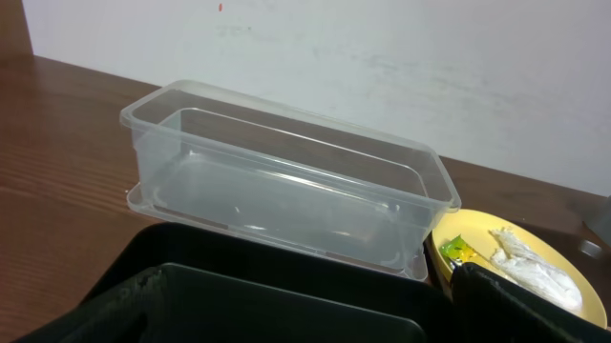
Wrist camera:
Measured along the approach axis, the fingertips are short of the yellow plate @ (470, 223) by 10.8 inches.
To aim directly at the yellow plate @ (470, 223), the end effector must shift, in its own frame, down.
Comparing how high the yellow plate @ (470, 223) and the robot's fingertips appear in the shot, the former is higher.
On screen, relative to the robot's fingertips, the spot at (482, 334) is lower.
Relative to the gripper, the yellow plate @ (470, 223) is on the right.
